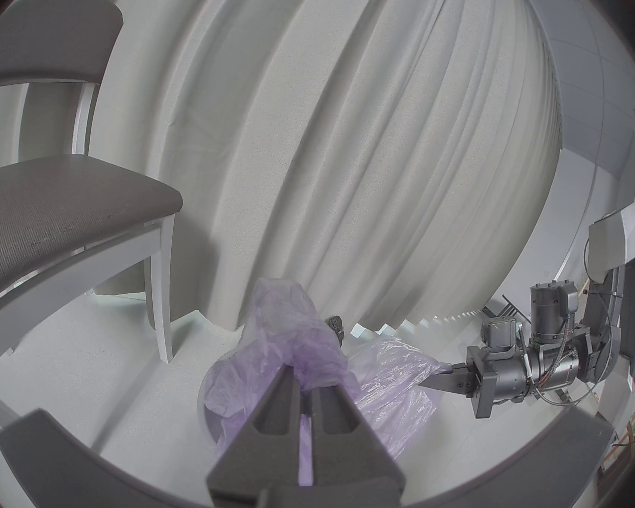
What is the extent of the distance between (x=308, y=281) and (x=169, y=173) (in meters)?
0.412

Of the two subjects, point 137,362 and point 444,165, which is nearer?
point 137,362

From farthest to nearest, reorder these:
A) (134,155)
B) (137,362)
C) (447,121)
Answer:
(447,121)
(137,362)
(134,155)

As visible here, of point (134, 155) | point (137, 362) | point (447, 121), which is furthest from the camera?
point (447, 121)

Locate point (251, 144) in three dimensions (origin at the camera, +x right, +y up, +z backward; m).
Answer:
(-0.137, 0.234, -0.364)

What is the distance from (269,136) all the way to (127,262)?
338 millimetres

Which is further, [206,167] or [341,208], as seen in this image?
[341,208]

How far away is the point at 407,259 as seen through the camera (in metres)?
0.729

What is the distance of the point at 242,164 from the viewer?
0.382 meters

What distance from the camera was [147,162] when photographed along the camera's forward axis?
307 mm

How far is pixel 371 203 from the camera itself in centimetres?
48.7

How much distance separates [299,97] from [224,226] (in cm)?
33.0

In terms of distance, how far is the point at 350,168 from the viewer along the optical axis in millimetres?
400

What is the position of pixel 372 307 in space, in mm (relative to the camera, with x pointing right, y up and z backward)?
(245, -236, -828)

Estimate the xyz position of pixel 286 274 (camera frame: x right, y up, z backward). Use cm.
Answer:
(-8.7, -5.9, -54.8)

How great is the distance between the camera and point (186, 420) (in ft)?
0.952

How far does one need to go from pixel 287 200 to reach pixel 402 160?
0.312m

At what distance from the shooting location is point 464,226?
752 mm

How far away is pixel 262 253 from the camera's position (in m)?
0.463

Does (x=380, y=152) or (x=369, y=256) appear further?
(x=369, y=256)

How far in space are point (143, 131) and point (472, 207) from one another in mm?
1135

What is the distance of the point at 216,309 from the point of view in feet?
1.707

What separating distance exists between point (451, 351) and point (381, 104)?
1.443 metres
